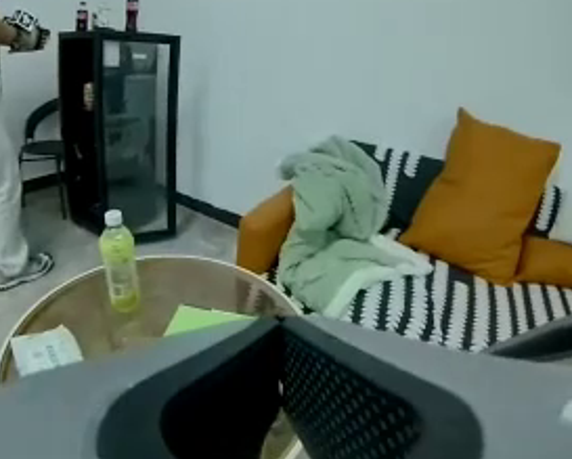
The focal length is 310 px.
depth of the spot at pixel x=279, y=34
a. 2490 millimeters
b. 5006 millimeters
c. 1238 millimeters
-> c.
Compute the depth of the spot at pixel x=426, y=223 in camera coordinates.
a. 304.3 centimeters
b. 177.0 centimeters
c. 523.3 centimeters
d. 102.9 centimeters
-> d.
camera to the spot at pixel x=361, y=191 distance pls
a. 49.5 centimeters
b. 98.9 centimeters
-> b.
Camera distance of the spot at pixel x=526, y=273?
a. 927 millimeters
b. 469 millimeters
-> a.
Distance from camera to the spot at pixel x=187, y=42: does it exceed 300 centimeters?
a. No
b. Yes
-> a.
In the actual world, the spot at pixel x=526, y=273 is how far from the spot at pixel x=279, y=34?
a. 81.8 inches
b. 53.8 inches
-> b.
